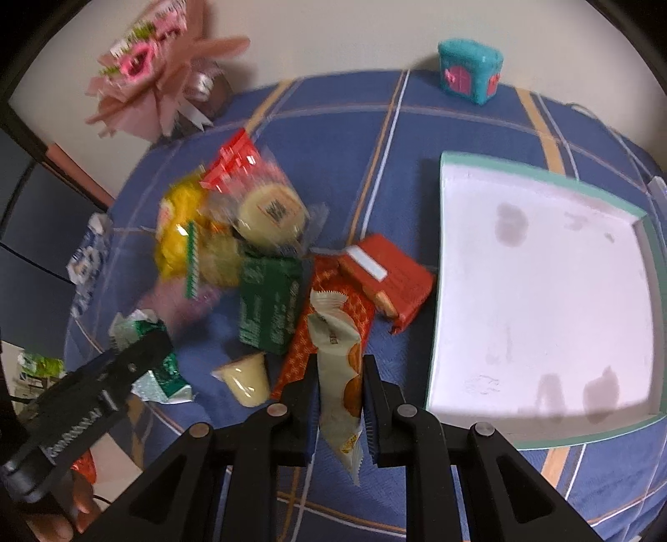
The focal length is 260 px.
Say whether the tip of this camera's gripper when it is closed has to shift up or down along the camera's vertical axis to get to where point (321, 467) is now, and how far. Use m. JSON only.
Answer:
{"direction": "down", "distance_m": 0.095}

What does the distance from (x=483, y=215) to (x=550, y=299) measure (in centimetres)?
9.3

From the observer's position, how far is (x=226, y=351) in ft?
0.695

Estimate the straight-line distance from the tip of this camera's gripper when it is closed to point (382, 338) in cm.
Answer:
6.4

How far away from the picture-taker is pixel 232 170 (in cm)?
20.0

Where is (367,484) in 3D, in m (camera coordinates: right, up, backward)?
(0.022, -0.140, -0.150)

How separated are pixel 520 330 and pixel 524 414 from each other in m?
0.065

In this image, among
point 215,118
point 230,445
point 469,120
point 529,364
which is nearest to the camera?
point 230,445

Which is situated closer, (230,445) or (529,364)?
(230,445)

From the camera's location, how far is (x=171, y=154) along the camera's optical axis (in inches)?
15.33

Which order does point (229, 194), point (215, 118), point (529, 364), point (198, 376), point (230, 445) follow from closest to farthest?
1. point (230, 445)
2. point (529, 364)
3. point (229, 194)
4. point (198, 376)
5. point (215, 118)

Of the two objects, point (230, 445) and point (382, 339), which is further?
point (382, 339)

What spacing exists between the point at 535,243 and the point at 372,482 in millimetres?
236

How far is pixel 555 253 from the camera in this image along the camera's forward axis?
165 millimetres

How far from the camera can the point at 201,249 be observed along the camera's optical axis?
0.186 metres

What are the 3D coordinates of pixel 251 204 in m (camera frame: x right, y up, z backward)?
(-0.070, 0.072, -0.192)

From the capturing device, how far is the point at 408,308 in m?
0.162

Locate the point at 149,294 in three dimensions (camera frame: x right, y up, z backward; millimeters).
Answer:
(-242, -2, -265)

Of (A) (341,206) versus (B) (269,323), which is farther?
(A) (341,206)

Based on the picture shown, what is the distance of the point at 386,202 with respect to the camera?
8.72 inches

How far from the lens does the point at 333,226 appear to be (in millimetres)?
227

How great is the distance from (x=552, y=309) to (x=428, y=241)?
12.3 cm

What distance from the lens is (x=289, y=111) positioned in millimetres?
318

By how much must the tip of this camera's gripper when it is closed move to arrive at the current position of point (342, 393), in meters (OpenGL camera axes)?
(0.001, -0.004, 0.032)

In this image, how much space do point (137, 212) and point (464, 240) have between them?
51.0cm

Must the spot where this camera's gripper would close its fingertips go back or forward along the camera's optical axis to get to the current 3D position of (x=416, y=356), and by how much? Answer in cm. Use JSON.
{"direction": "forward", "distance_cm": 4.5}

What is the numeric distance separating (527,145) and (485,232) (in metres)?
0.163
